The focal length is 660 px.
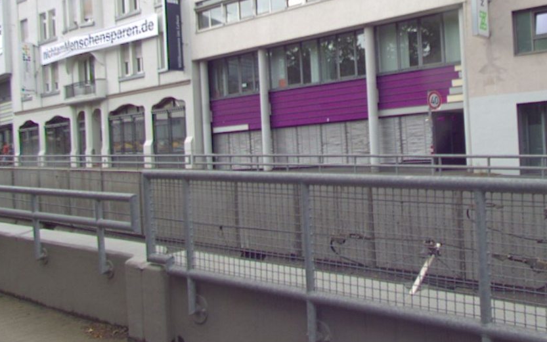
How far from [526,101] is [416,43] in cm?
1013

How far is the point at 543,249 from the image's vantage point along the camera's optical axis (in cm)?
1060

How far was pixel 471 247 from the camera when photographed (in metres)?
11.5

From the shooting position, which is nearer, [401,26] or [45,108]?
[401,26]

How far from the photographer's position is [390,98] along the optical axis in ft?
88.9

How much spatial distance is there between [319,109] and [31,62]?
2548 centimetres

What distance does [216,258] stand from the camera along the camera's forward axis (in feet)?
54.0

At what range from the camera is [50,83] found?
45.2 metres

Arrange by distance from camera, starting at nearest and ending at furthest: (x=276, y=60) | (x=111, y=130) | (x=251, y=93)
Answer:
(x=276, y=60), (x=251, y=93), (x=111, y=130)

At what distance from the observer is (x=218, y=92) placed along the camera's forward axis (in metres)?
35.4

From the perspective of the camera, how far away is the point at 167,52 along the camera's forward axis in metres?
34.5

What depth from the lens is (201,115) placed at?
35167 millimetres

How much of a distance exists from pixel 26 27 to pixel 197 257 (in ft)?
119

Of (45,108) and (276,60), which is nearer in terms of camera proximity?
(276,60)

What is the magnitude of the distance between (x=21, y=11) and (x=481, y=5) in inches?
1418

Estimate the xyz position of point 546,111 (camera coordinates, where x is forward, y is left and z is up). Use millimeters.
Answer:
(22602, -9636, 2029)

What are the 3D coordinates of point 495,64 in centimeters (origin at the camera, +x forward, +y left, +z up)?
(2300, -799, 374)

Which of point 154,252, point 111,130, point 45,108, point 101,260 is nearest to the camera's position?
point 154,252

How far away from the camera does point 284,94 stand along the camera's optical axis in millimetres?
31362

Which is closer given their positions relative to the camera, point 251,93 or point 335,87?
point 335,87

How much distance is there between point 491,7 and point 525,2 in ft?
4.05

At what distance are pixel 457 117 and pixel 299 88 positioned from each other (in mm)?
7418

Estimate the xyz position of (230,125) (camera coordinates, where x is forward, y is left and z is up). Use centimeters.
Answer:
(3403, 221, 230)
